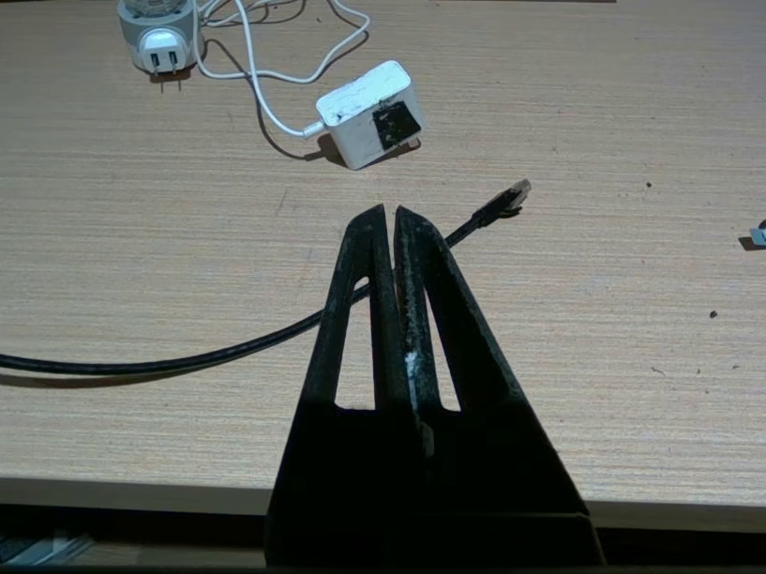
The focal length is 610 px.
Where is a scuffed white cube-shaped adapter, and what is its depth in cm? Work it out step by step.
Pixel: (371, 115)
Edge pixels: (332, 137), (414, 92)
Apparent size = √((414 − 332)² + (137 − 92)²) = 94 px
True size ≈ 5.8 cm
Distance from the camera = focal length × true size / apparent size = 610 × 5.8 / 94 = 37.6 cm
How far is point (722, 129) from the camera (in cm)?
43.1
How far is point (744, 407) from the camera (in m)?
0.294
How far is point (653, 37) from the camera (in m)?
0.508
